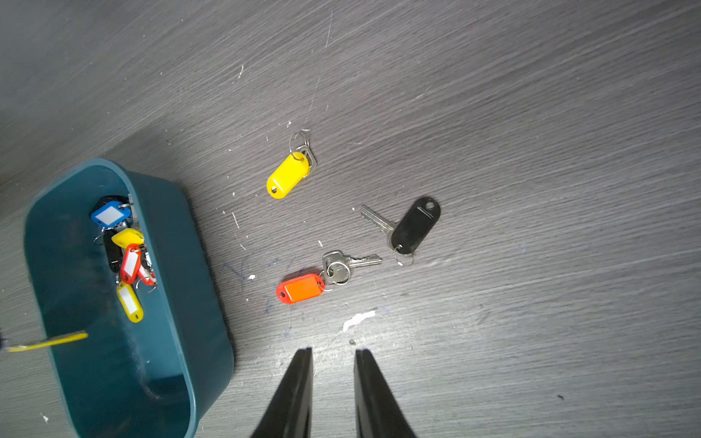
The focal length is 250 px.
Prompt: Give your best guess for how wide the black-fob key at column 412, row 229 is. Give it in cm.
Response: 2.2 cm

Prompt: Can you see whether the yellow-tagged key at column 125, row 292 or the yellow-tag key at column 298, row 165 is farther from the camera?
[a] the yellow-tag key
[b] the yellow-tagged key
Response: [b]

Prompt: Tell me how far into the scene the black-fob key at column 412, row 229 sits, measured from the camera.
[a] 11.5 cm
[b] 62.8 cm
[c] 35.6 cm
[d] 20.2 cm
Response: [d]

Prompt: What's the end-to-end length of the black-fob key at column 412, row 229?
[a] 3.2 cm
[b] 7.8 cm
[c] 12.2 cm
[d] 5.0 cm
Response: [d]

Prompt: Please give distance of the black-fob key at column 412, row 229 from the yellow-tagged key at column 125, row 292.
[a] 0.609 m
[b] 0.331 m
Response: [b]

